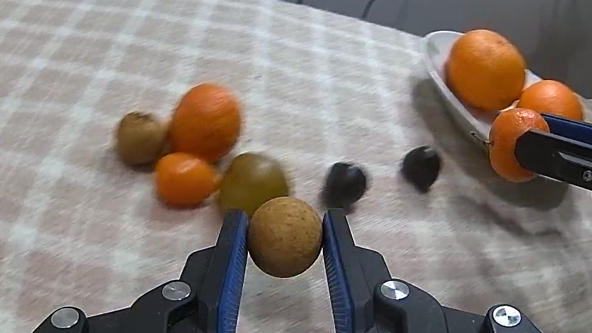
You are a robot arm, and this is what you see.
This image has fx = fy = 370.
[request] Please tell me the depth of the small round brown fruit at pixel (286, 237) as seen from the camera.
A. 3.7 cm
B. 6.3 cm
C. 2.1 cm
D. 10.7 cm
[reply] D.
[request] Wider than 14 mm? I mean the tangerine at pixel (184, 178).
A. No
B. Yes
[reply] B.
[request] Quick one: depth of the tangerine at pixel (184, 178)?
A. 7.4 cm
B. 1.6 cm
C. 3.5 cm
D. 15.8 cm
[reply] D.
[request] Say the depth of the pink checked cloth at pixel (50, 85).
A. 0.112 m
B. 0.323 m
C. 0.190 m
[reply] C.
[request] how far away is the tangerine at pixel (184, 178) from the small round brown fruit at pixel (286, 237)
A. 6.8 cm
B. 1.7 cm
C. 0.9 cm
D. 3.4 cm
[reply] A.
